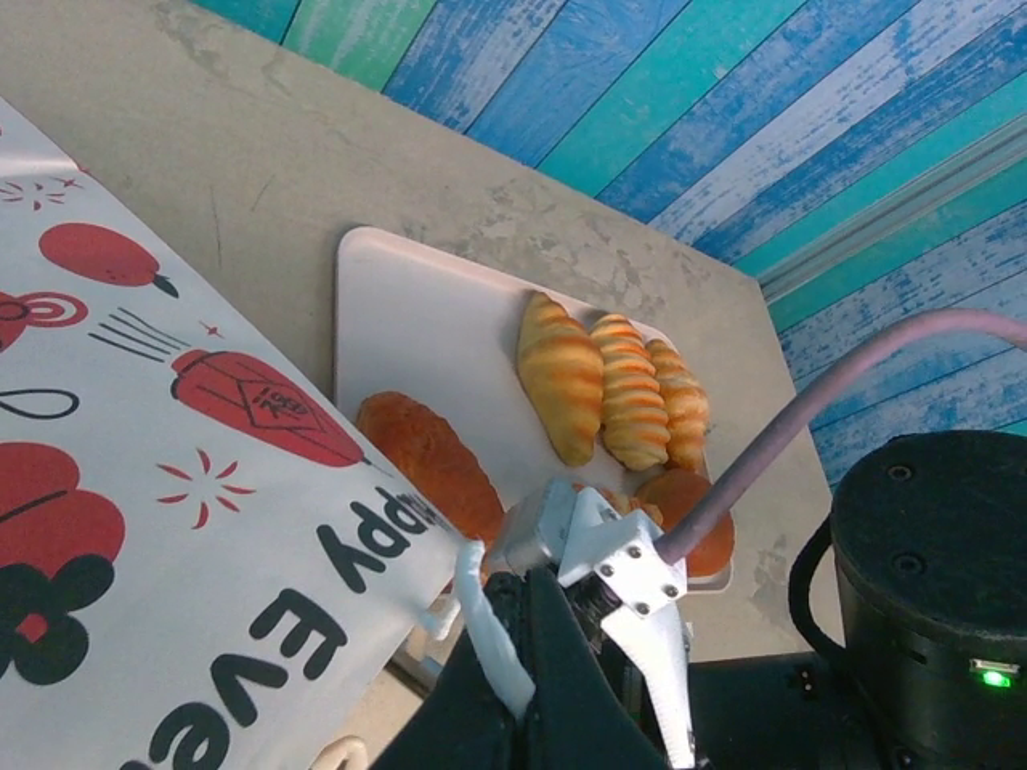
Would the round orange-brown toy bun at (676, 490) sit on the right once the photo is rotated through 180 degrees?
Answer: No.
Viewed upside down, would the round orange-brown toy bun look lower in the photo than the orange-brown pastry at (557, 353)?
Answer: No.
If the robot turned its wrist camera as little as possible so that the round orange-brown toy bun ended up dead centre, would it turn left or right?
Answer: Right.
